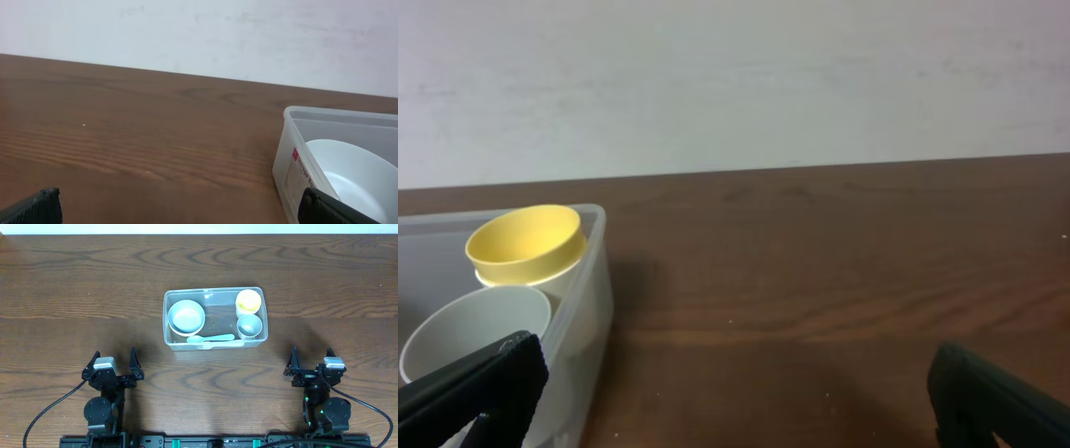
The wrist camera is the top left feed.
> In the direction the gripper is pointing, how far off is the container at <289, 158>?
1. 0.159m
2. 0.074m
1
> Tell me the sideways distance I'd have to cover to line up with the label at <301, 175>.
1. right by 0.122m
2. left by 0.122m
1
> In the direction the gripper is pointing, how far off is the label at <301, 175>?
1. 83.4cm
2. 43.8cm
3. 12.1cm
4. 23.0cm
3
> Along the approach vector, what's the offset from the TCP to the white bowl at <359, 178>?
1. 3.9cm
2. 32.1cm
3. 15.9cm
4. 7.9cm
3
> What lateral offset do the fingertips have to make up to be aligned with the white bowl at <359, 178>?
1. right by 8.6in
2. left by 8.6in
1
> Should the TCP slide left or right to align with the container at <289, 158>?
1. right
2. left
1
